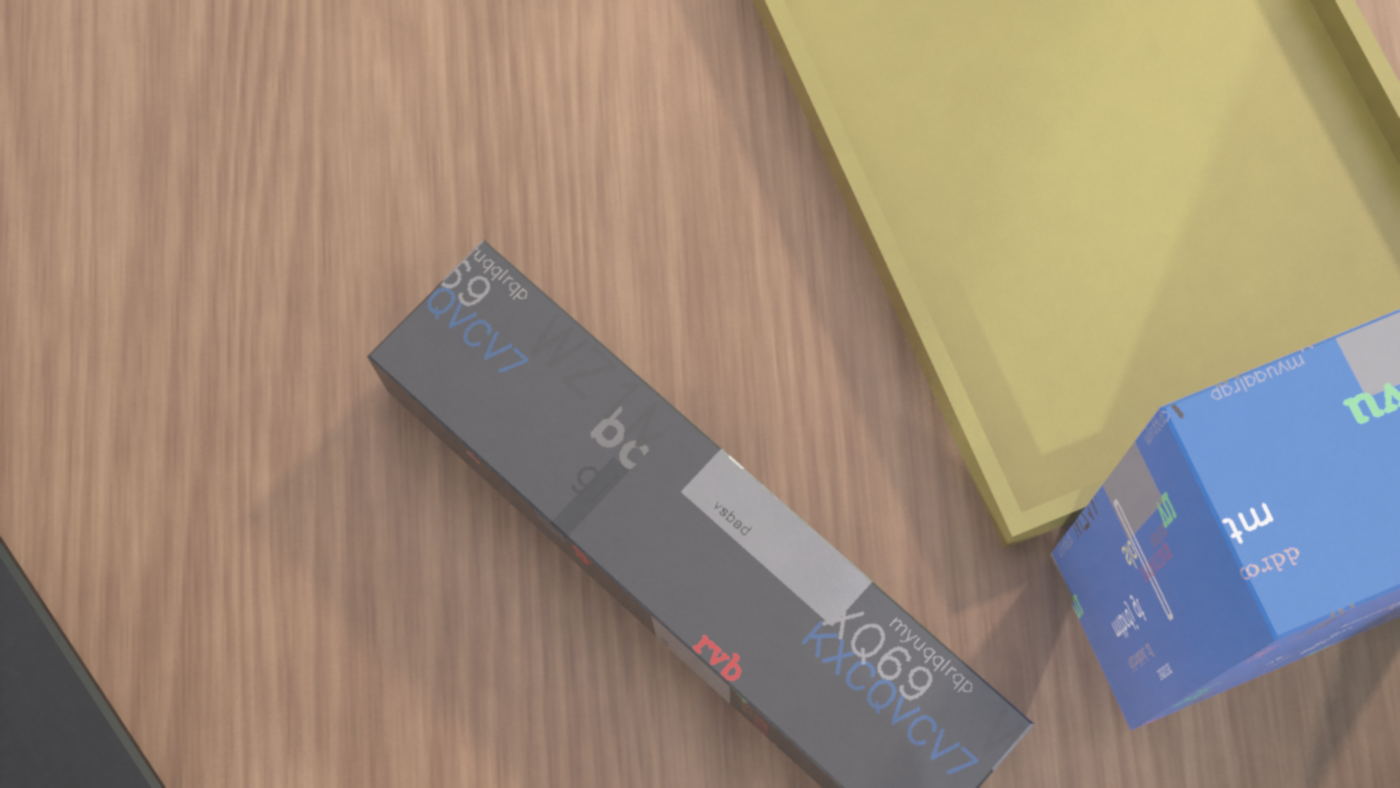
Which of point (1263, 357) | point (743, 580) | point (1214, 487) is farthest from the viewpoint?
point (1263, 357)

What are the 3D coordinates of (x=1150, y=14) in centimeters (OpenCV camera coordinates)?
(14.1, -11.9, 64.4)

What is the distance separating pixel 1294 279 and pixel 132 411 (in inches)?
13.85

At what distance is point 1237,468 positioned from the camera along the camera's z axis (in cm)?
43.8

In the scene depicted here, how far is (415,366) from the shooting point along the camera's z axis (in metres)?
0.580

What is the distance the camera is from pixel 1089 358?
0.614 m

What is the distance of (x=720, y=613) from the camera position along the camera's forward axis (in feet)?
1.836

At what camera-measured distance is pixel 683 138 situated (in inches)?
25.14

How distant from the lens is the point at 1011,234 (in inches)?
24.60

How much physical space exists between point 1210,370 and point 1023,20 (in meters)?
0.125

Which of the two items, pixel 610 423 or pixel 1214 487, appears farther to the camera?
pixel 610 423

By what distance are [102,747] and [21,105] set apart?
206 mm

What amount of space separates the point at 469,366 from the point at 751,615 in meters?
0.106

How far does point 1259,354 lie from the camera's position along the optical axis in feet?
2.012

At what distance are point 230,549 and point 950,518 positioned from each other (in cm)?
21.2

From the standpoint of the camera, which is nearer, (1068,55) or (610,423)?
(610,423)

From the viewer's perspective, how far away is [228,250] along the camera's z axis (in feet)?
2.071

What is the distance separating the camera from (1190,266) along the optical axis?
0.621 meters

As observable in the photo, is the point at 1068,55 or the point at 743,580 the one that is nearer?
the point at 743,580

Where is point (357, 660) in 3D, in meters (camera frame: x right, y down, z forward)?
(-0.099, 0.077, 0.596)

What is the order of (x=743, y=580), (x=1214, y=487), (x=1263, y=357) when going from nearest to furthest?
(x=1214, y=487)
(x=743, y=580)
(x=1263, y=357)

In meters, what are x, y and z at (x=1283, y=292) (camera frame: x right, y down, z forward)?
(0.175, -0.031, 0.618)
